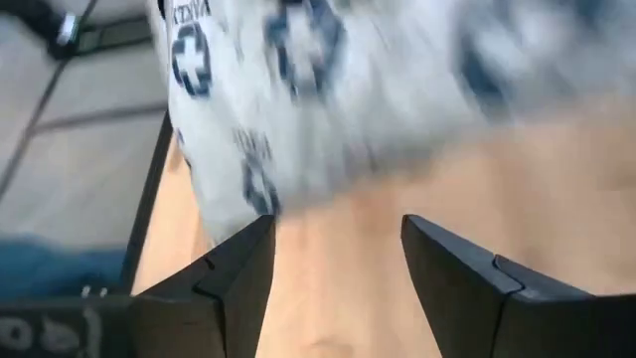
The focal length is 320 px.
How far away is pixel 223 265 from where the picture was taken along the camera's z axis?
7.0cm

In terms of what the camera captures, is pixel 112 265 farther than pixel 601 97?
Yes

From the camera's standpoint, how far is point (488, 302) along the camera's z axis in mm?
67

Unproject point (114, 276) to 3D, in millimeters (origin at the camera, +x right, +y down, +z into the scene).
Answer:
(-219, 108, 347)

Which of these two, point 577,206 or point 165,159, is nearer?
point 577,206

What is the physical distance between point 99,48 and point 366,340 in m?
0.609

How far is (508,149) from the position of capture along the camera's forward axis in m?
0.302

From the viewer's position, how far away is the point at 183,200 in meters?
0.367

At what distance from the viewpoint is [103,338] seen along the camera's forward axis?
35mm

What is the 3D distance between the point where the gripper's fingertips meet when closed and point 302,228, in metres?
0.212

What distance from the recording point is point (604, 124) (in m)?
0.291

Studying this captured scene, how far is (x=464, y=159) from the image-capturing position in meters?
0.309

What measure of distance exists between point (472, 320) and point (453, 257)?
0.57 inches

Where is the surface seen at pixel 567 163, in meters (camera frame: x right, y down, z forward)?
(0.223, -0.012, 0.284)

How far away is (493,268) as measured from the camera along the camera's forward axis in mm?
70

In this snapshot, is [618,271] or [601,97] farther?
[601,97]

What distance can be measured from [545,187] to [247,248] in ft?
0.967

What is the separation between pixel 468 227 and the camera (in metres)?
0.281

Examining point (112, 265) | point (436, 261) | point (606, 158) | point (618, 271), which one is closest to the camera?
point (436, 261)

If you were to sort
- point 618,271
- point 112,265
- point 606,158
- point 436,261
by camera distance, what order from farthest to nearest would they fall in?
point 112,265 → point 606,158 → point 618,271 → point 436,261

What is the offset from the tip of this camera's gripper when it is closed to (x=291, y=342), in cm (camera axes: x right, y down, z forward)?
(-3.2, 12.2, 16.5)

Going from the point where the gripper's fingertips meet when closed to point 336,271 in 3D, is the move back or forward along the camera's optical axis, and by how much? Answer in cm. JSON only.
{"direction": "forward", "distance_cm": 18.2}

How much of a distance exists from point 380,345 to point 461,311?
0.209m

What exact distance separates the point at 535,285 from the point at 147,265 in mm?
363

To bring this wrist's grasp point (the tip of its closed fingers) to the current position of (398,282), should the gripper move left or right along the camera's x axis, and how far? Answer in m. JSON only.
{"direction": "right", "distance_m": 0.059}

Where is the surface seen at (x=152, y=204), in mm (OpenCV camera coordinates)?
(-191, 32, 375)

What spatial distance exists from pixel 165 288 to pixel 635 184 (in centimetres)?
35.6
